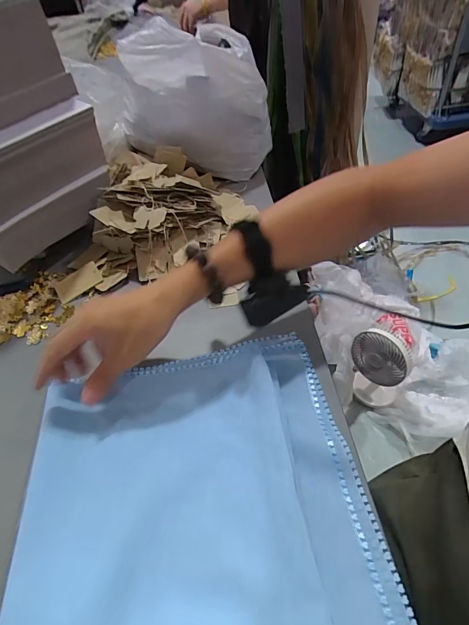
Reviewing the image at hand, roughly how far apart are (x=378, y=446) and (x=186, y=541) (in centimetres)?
85.0

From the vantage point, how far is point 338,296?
3.676 ft

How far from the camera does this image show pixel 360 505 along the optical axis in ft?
1.01

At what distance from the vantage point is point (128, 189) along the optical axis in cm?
51.7

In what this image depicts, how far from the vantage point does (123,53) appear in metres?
0.54

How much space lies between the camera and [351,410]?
3.604ft

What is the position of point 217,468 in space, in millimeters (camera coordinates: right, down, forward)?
(-15, 138, 326)

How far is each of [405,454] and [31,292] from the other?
3.163ft

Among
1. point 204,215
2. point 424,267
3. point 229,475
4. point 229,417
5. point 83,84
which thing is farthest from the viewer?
point 424,267

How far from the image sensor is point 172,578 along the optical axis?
278 mm

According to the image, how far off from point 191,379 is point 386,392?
2.755 feet

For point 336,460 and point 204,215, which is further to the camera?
point 204,215

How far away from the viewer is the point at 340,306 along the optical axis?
1.12m

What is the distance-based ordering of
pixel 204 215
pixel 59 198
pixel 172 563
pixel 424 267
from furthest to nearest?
1. pixel 424 267
2. pixel 204 215
3. pixel 59 198
4. pixel 172 563

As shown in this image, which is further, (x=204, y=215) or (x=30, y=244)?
(x=204, y=215)

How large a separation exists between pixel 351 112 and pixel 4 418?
1141 millimetres

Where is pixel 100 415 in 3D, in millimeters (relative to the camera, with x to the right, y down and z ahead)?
(-137, 106, 377)

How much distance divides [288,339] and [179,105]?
411mm

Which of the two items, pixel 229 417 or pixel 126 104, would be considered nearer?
pixel 229 417

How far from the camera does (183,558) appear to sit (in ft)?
0.94

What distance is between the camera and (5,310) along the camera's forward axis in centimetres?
49.9

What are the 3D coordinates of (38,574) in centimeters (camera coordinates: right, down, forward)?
(-14.7, 19.7, 27.7)

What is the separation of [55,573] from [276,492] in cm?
17.9
